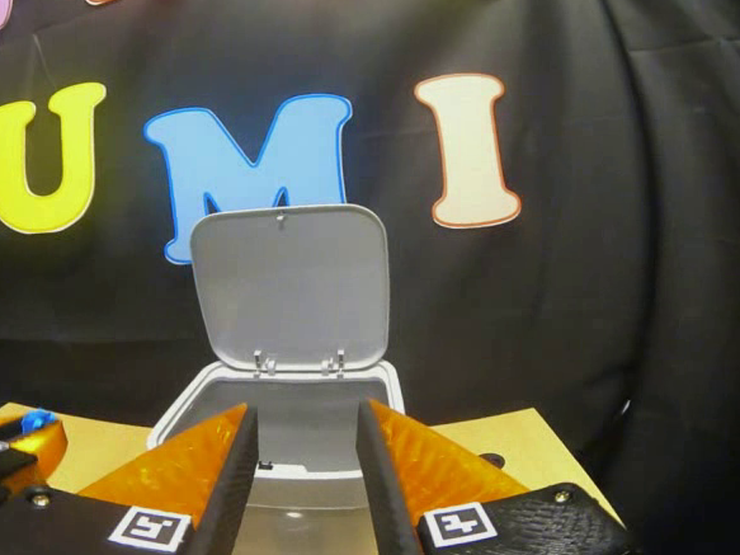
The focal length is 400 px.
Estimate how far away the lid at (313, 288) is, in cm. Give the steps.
Actual size ≈ 20.0 cm
Edge pixels: (198, 298), (387, 282)
Apparent size = sqrt((387 - 198)^2 + (298 - 282)^2) = 190 px
Distance = focal length * actual size / apparent size = 400 * 20.0 / 190 = 42.1 cm
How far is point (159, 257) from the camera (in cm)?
65.6
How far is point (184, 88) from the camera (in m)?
0.62
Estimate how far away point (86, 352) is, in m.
0.68
